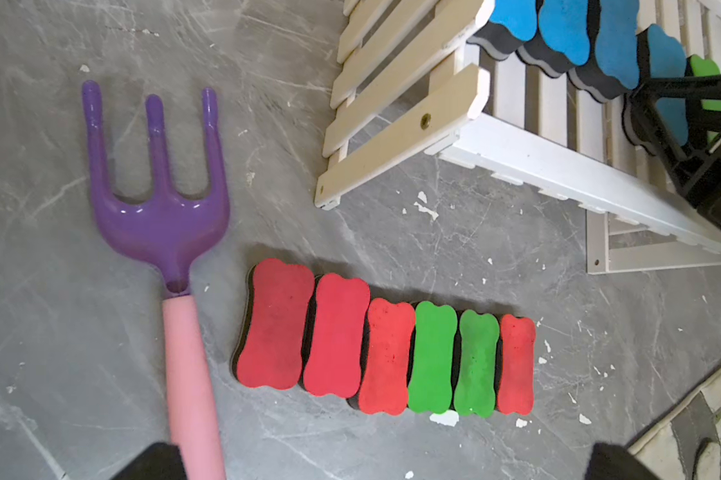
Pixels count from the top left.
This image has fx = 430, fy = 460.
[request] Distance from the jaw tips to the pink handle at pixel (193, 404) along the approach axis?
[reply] 10.4 centimetres
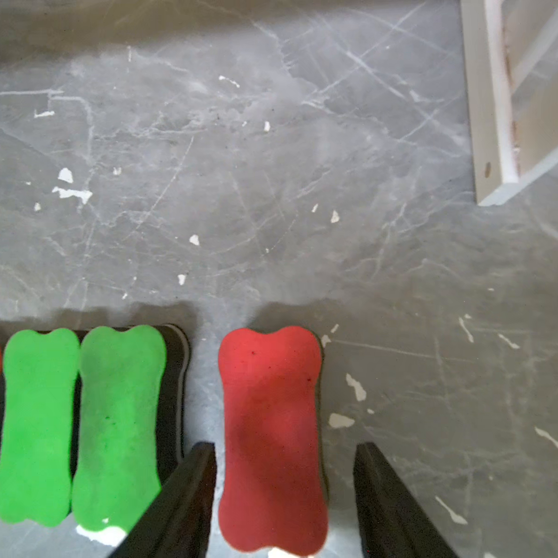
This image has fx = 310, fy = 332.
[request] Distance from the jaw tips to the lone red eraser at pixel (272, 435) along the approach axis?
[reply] 1.3 centimetres
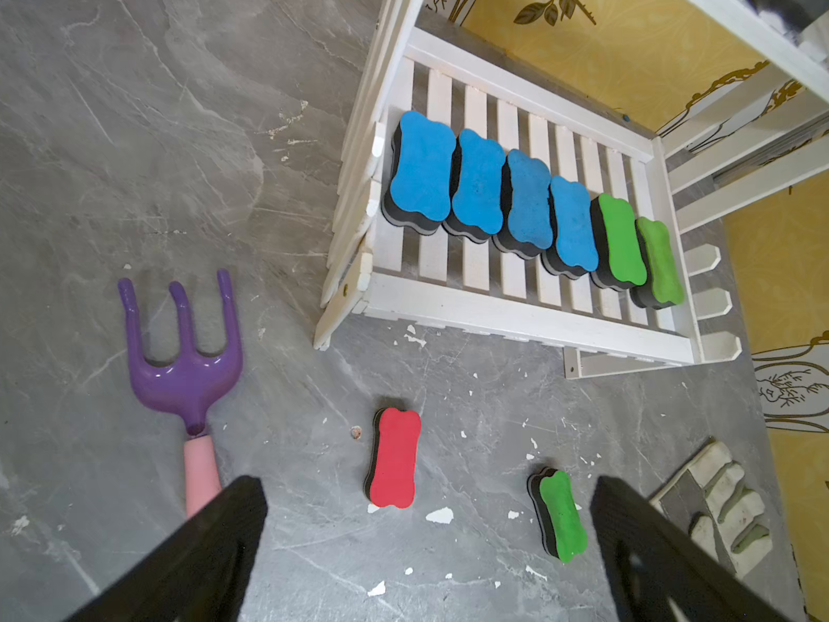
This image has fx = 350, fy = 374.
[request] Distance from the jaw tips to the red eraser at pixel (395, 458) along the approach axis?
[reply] 14.0 centimetres
